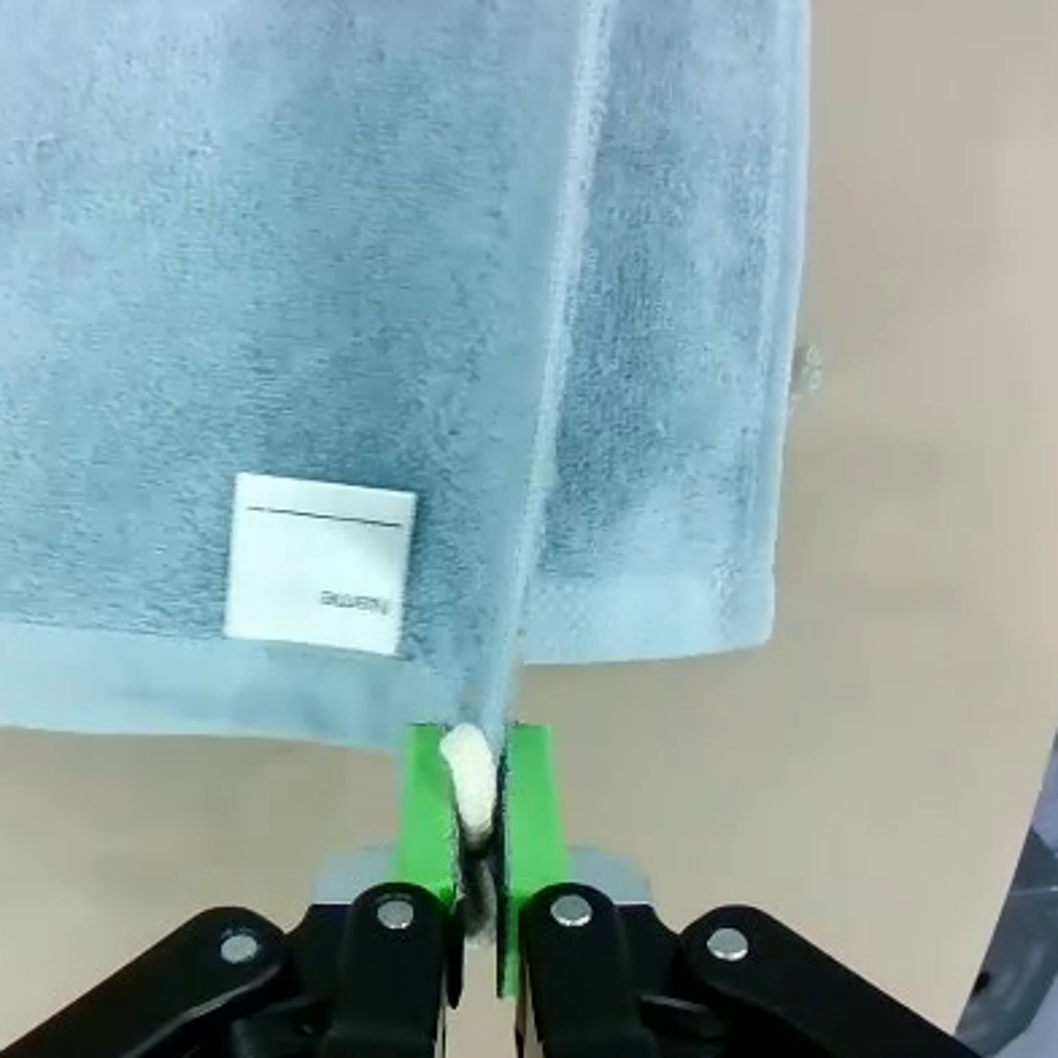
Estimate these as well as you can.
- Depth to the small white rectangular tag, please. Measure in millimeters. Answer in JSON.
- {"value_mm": 192}
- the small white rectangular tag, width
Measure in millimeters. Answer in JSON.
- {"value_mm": 35}
